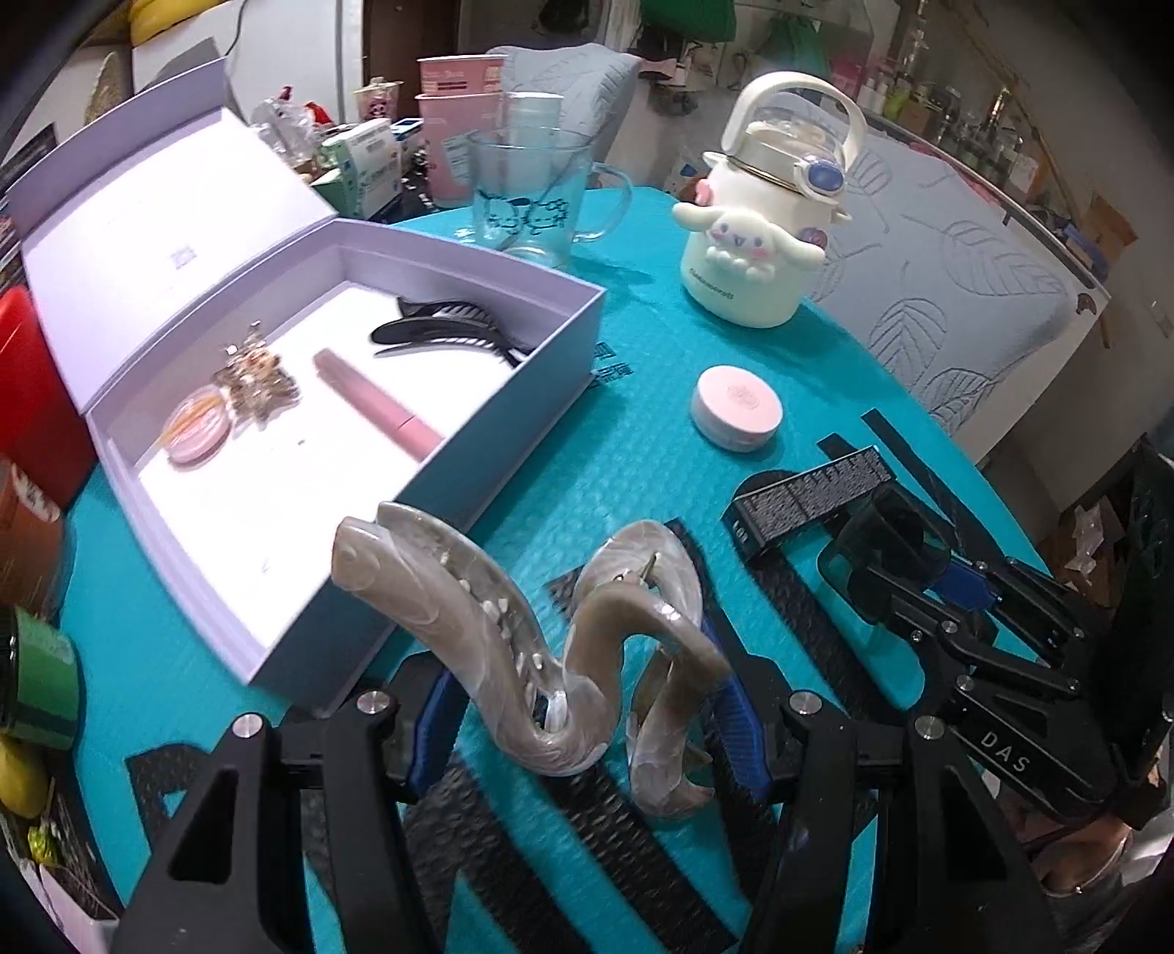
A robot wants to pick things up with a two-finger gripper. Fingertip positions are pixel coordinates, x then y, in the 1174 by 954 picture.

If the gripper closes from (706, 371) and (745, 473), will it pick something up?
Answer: Yes

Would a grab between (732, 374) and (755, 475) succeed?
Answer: Yes

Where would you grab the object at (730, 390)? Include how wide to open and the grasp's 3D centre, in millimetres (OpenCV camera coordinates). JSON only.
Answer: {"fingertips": [[675, 387], [785, 449]], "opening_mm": 72, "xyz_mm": [82, -44, 241]}

